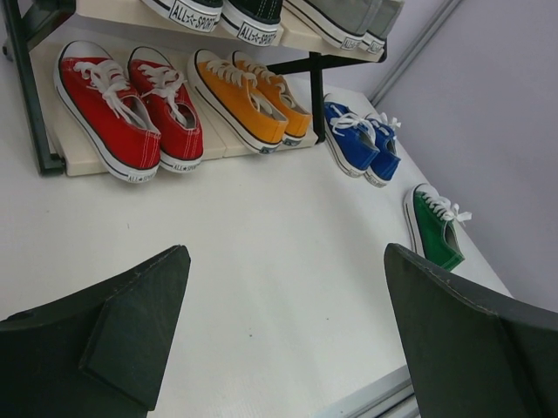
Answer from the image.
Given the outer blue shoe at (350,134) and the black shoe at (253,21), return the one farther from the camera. The outer blue shoe.
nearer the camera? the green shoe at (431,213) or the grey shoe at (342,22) It's the grey shoe.
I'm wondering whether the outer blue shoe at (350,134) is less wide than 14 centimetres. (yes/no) yes
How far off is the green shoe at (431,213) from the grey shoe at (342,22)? 41.7 centimetres or so.
